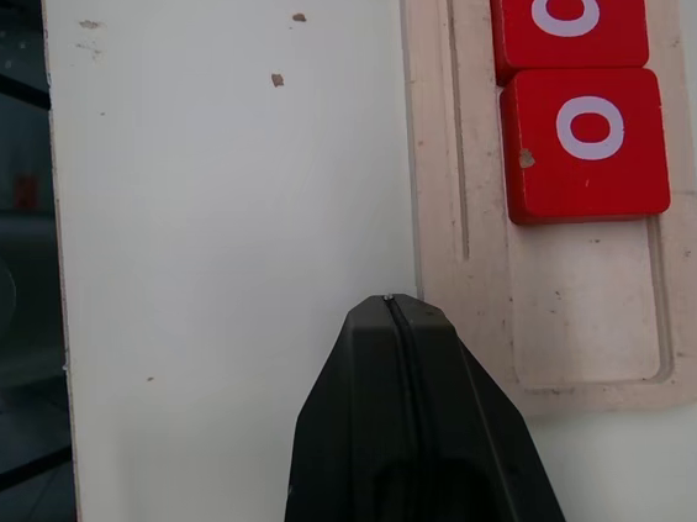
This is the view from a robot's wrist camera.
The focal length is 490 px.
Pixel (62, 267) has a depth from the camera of eleven centimetres.
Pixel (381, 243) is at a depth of eleven centimetres.
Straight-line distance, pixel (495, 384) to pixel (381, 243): five centimetres.
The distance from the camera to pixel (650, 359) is eleven centimetres.
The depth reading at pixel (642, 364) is eleven centimetres.
